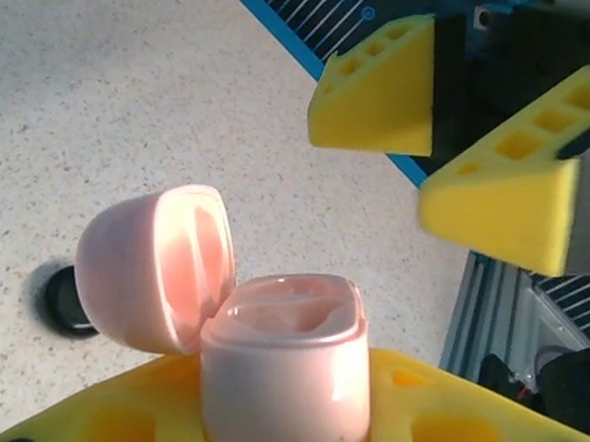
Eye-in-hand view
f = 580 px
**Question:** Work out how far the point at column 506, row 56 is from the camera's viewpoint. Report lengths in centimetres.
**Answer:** 22.0 centimetres

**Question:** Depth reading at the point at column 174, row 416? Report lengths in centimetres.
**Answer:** 7.0 centimetres

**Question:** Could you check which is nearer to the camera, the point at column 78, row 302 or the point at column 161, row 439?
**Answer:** the point at column 161, row 439

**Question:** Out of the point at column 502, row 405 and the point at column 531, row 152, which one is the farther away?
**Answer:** the point at column 531, row 152

